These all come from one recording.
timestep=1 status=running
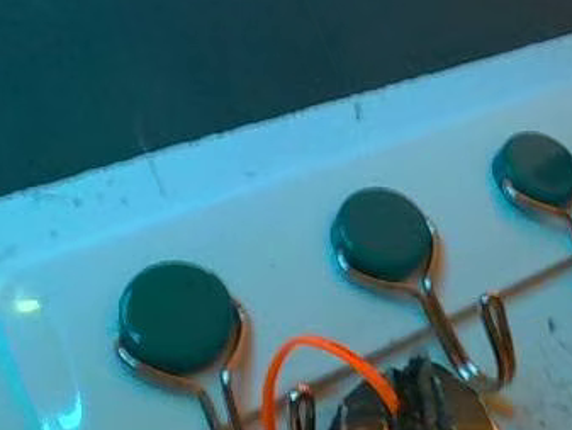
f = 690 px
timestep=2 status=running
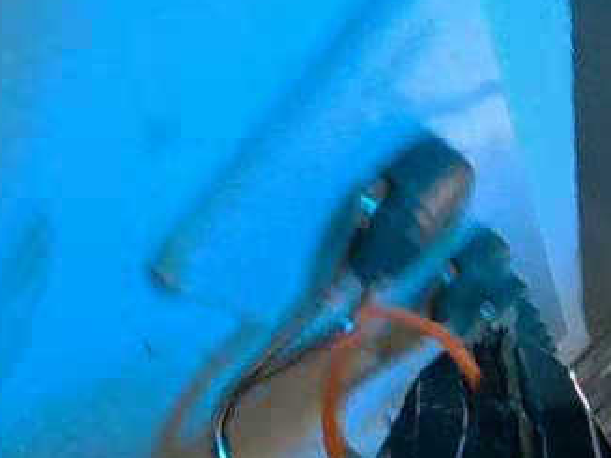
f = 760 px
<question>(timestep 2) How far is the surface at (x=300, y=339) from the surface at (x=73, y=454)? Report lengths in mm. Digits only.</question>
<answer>34</answer>
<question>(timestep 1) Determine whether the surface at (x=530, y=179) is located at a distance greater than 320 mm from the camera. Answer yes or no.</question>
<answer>no</answer>
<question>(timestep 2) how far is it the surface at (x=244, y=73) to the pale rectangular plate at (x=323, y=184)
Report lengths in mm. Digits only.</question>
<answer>22</answer>
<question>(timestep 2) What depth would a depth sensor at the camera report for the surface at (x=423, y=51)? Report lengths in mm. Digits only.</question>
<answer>81</answer>
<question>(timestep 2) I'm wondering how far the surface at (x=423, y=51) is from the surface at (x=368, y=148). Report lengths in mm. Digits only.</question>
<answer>13</answer>
